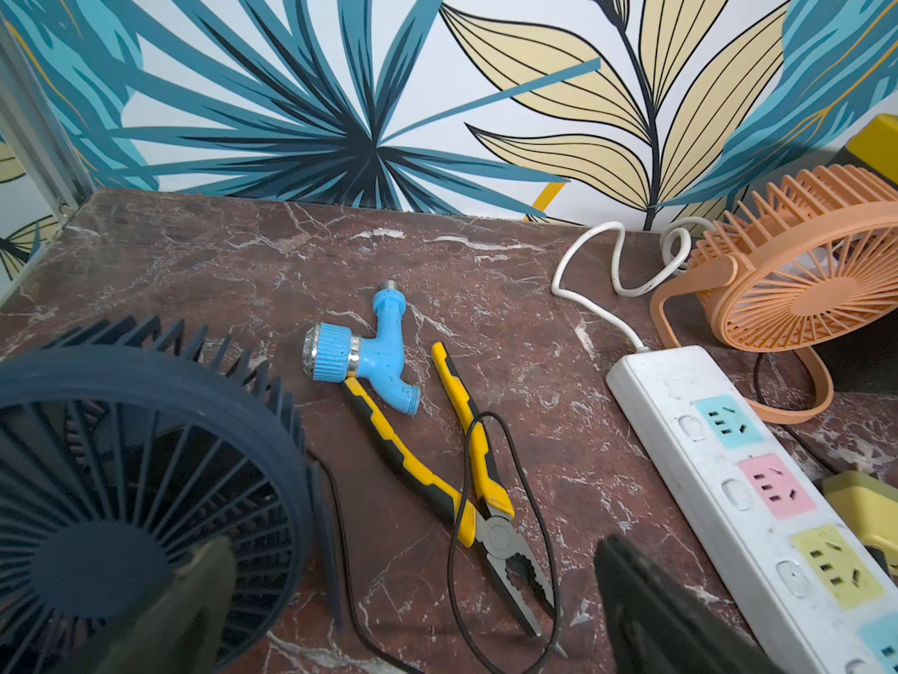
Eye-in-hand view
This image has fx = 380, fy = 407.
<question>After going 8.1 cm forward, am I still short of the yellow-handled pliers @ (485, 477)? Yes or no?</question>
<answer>yes</answer>
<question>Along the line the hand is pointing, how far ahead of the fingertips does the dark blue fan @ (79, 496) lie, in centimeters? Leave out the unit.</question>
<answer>2.1</answer>
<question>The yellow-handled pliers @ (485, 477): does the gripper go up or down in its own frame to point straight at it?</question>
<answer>down</answer>
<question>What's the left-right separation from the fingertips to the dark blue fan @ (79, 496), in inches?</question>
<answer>left: 4.1</answer>
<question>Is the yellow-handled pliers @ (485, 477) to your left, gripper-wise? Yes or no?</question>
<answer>no</answer>
